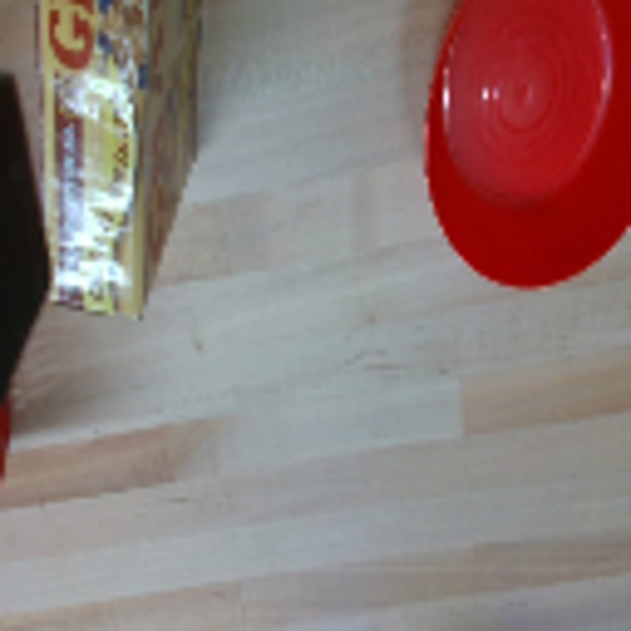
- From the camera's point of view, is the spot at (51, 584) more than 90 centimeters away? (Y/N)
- N
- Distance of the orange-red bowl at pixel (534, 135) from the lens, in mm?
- around 330 millimeters
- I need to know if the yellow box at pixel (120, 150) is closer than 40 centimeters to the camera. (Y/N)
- Y
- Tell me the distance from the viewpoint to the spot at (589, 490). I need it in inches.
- around 16.3 inches
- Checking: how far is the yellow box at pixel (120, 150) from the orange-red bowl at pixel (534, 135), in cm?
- around 22.1 centimeters
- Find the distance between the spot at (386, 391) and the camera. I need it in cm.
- around 38.9 centimeters
